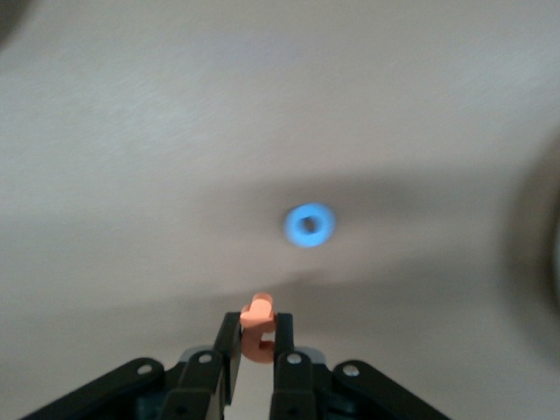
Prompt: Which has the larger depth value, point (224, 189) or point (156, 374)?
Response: point (224, 189)

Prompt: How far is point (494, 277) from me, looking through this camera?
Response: 20.8 centimetres

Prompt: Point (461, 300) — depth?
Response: 21.1 centimetres

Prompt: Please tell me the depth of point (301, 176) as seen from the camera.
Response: 19.9 centimetres

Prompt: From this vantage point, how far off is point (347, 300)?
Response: 21.2 centimetres

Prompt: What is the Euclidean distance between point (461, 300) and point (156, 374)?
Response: 18.5 centimetres

